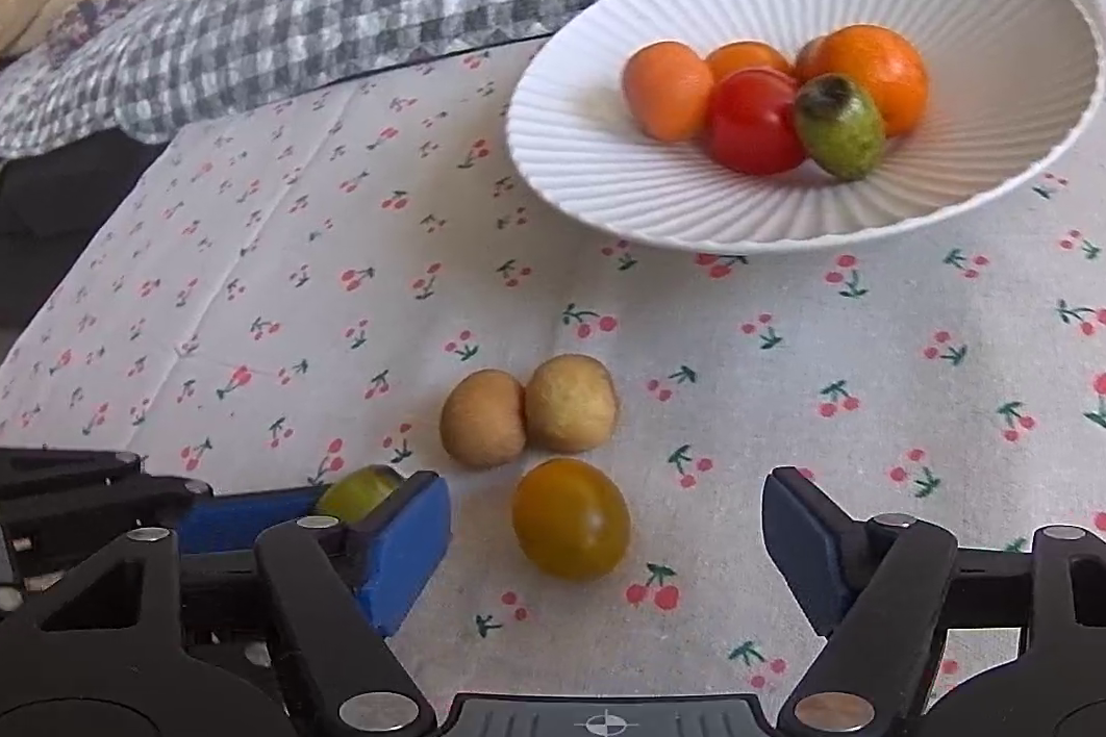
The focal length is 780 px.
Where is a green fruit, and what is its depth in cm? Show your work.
Position in the image: (835, 116)
Edges: (812, 79), (867, 173)
Apparent size = √((867 - 812)² + (173 - 79)²) = 109 px
True size ≈ 3.4 cm
Distance = focal length × true size / apparent size = 780 × 3.4 / 109 = 24.3 cm
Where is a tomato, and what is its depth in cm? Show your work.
Position in the image: (749, 121)
Edges: (745, 68), (758, 174)
Apparent size = √((758 - 745)² + (174 - 68)²) = 107 px
True size ≈ 3.7 cm
Distance = focal length × true size / apparent size = 780 × 3.7 / 107 = 27.0 cm
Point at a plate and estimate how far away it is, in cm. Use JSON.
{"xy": [1014, 59], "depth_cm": 24.5}
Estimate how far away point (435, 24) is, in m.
0.428
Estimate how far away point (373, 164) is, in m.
0.383
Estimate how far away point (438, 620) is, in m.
0.193
